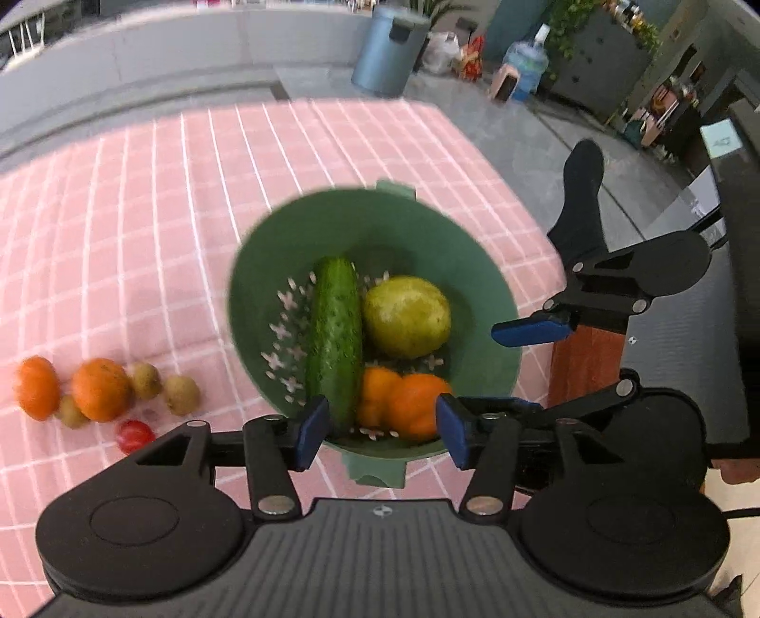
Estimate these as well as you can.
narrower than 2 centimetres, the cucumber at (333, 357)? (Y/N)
N
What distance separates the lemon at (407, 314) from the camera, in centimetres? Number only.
24.1
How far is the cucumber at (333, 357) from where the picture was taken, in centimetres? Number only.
21.3
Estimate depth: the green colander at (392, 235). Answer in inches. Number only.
11.2
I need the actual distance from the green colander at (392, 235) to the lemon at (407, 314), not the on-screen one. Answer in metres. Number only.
0.079
